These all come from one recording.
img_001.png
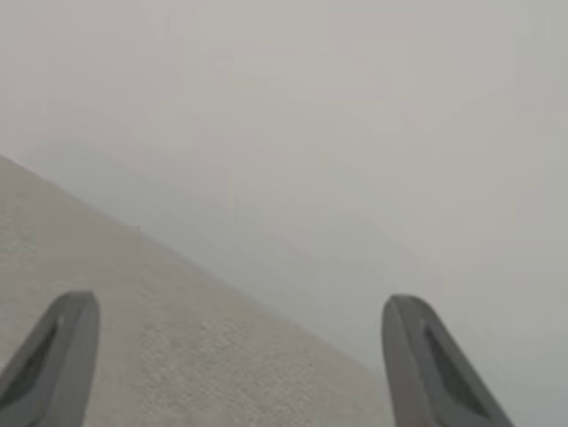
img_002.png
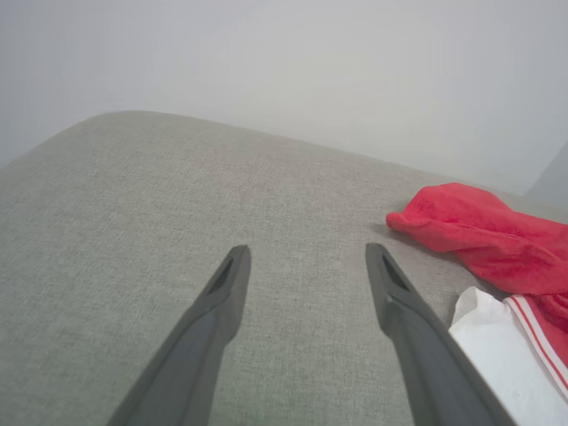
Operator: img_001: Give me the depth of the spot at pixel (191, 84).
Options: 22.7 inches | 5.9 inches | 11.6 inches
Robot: 22.7 inches
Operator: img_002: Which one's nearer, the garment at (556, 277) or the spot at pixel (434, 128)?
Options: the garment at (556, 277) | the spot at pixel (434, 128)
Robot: the garment at (556, 277)
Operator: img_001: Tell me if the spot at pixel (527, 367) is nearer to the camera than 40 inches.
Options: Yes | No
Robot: Yes
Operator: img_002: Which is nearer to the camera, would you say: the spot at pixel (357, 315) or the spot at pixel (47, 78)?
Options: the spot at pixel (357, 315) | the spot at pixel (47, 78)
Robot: the spot at pixel (357, 315)
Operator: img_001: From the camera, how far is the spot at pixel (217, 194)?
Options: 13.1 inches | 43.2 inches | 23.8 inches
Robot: 23.8 inches
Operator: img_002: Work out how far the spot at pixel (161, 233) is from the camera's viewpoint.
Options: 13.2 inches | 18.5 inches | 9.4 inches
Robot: 9.4 inches
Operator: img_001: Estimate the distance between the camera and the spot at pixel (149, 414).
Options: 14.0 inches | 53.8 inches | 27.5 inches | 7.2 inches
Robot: 14.0 inches
